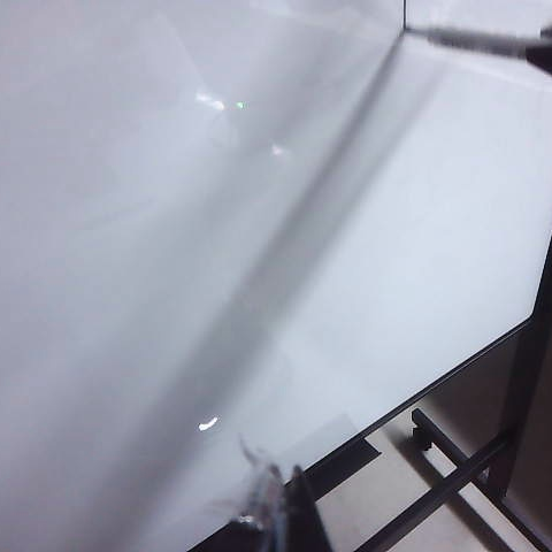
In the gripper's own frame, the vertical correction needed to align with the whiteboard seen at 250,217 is 0.064 m down.
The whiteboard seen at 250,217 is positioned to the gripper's left.
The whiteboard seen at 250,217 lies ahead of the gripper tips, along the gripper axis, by 0.281 m.
